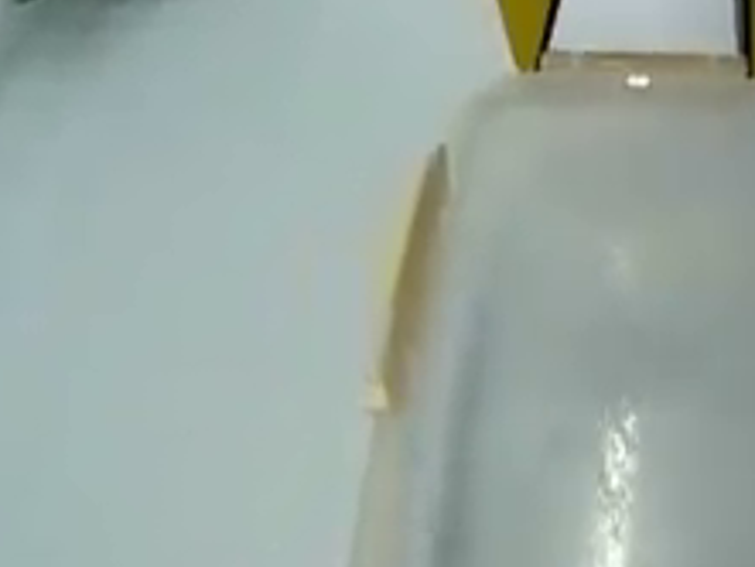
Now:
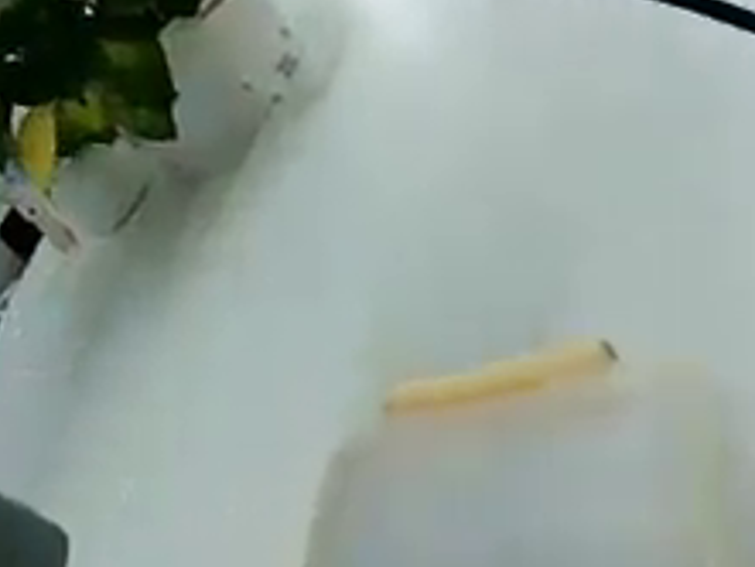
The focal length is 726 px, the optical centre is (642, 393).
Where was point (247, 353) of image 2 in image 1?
[211, 98]
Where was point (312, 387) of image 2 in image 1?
[297, 129]
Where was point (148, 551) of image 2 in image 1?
[48, 268]
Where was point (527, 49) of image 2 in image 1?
out of view
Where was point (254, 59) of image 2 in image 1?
out of view
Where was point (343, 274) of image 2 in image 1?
[339, 49]
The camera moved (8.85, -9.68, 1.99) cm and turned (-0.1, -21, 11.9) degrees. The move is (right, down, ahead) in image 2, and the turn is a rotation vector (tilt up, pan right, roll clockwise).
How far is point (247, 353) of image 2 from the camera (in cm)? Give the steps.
Same point in image 1: (211, 98)
Lens distortion: too large to triangulate
Depth ~ 35.6 cm
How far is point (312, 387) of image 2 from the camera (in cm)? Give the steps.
Same point in image 1: (297, 129)
Lens distortion: too large to triangulate
Depth ~ 31.7 cm
